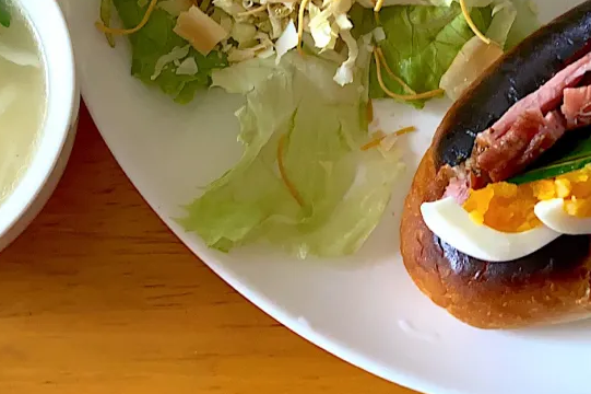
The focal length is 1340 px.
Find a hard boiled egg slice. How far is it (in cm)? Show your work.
Location: (481, 234)
Opposite edges: (422, 217), (547, 244)
Apparent size = √((547 - 422)² + (244 - 217)²) = 128 px
Actual size ≈ 3.7 cm
Distance = focal length · actual size / apparent size = 1340 · 3.7 / 128 = 38.7 cm
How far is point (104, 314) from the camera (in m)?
0.423
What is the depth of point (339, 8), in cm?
43.3
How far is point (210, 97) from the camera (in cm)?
43.1
